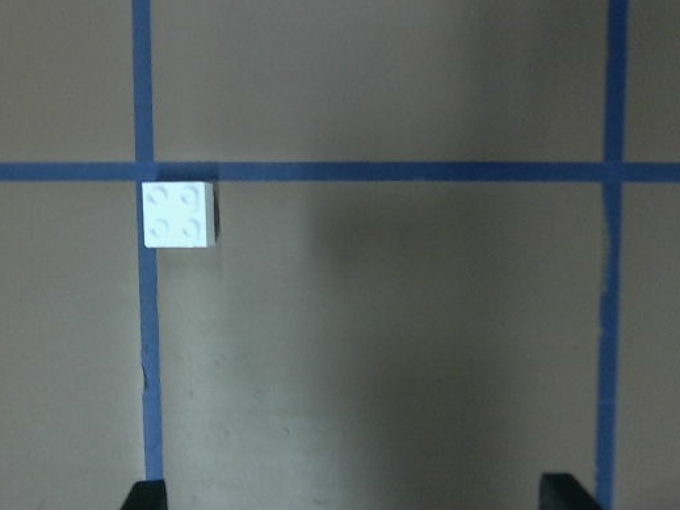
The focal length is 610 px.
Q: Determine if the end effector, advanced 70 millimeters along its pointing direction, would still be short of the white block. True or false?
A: True.
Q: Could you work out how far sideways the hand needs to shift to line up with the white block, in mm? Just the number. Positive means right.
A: -73
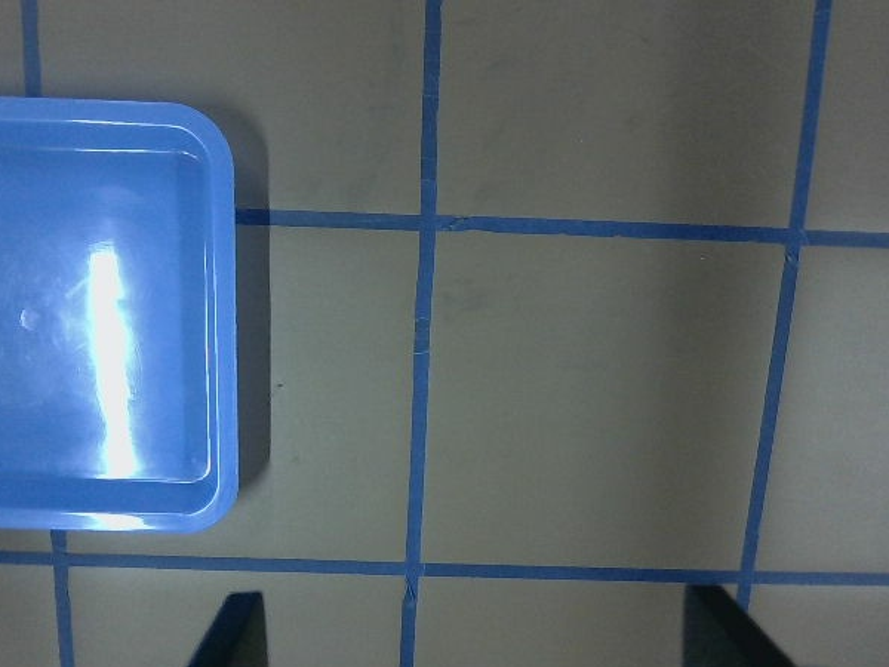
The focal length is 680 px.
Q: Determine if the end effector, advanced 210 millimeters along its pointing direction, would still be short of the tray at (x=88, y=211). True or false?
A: True.
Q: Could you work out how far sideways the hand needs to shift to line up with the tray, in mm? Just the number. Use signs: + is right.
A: -222
